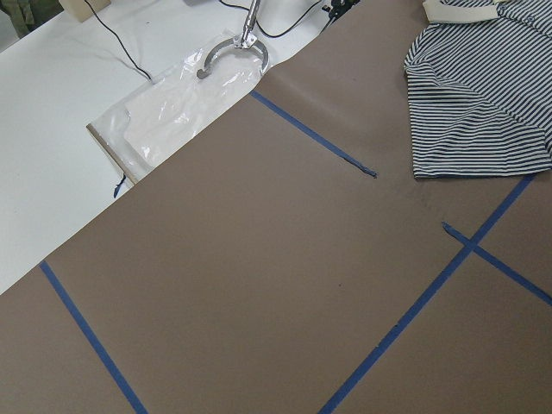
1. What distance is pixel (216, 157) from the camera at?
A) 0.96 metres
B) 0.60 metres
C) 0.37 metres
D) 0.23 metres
B
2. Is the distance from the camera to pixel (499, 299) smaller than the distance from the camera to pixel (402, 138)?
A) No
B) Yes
B
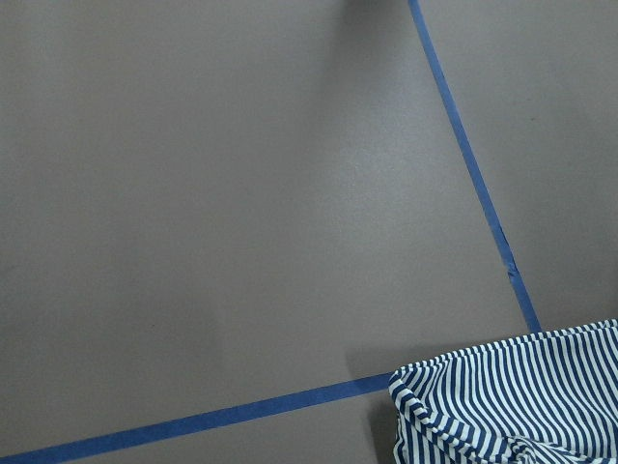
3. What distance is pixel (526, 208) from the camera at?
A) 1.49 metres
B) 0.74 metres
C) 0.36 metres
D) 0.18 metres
C
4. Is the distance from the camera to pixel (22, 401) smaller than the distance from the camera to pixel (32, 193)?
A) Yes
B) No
A
